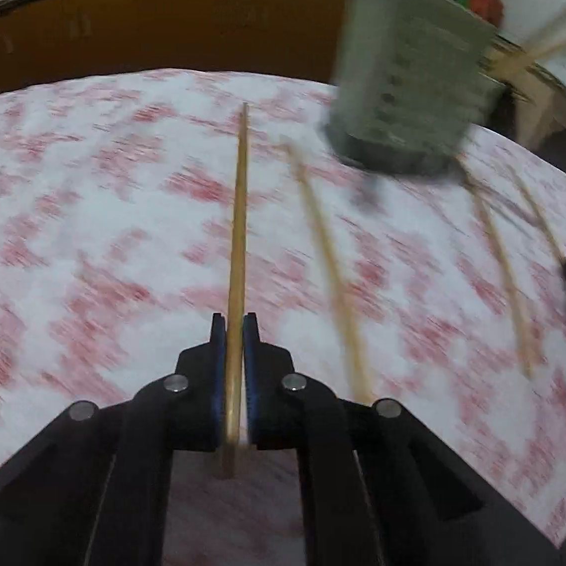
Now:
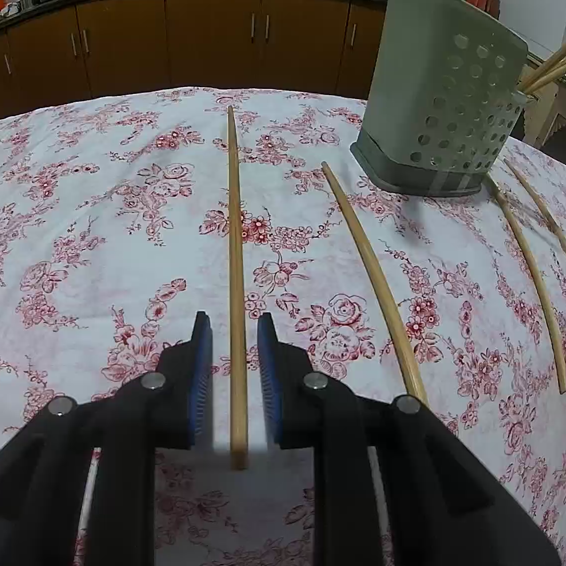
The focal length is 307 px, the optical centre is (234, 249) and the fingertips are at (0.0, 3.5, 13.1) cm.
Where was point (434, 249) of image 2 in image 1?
[390, 221]
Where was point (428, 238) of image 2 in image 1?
[385, 210]
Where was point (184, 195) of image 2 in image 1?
[153, 160]
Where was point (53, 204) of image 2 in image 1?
[38, 167]
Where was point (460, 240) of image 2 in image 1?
[421, 216]
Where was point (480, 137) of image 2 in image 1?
[442, 118]
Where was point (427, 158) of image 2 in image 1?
[387, 136]
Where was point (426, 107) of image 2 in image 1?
[383, 85]
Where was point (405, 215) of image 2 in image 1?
[361, 187]
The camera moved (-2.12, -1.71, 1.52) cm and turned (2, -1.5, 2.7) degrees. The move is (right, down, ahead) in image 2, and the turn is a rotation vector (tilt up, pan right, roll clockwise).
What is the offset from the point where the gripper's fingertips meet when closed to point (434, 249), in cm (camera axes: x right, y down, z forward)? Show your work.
Same point in image 1: (390, 221)
Lens distortion: too large to triangulate
Depth ≈ 16.1 cm
Right of the camera ≈ 12.4 cm
Down from the camera ≈ 0.0 cm
From the fingertips = (right, down, depth) − fingertips = (12.4, 0.0, 16.1) − (0.0, 3.5, 13.1) = (12.4, -3.5, 3.0) cm
If I closed now, would that point be between the fingertips? no
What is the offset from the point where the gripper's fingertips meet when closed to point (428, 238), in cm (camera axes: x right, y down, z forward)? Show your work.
Same point in image 1: (385, 210)
Lens distortion: too large to triangulate
Depth ≈ 16.7 cm
Right of the camera ≈ 12.4 cm
Down from the camera ≈ -0.7 cm
From the fingertips = (right, down, depth) − fingertips = (12.4, -0.7, 16.7) − (0.0, 3.5, 13.1) = (12.4, -4.2, 3.6) cm
If I closed now, would that point be between the fingertips? no
